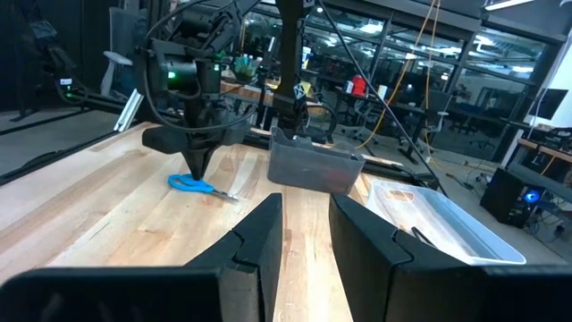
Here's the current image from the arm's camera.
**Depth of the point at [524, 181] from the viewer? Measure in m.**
It's about 2.78 metres away.

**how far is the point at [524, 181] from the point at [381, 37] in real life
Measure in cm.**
My estimate is 230 centimetres.

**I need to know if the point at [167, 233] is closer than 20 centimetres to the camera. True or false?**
false

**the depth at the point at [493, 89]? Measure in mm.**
Roughly 4038 millimetres from the viewpoint.

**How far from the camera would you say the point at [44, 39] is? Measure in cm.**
I'd say 68 centimetres.

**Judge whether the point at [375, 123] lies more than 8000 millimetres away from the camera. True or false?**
false

